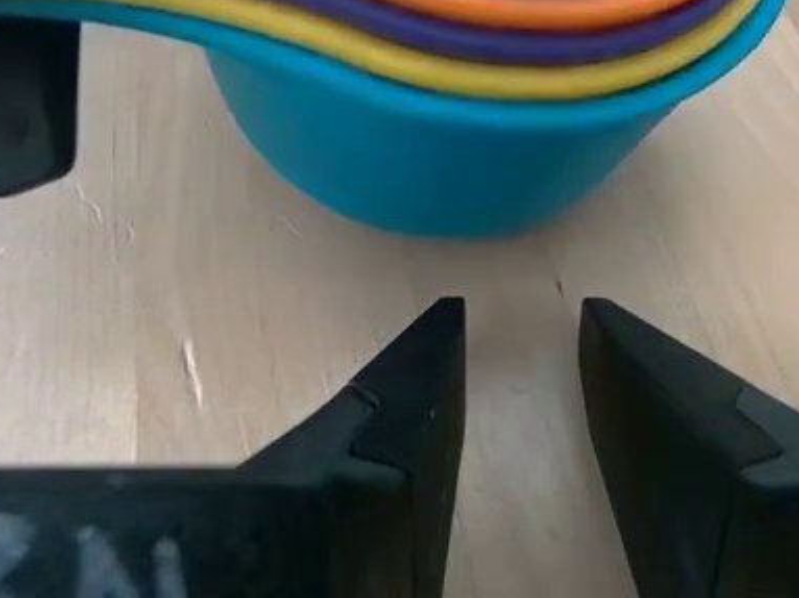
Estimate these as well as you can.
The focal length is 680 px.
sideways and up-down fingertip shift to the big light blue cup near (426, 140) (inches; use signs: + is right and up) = (-0.6, 1.4)
